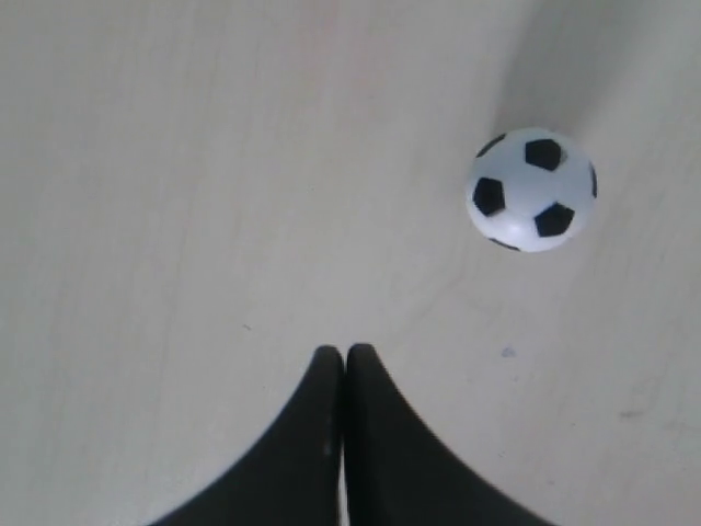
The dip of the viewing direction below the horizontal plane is 70 deg.
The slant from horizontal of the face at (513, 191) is 32 deg.
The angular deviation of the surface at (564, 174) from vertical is 60 deg.
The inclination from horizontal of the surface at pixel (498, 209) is 43 deg.
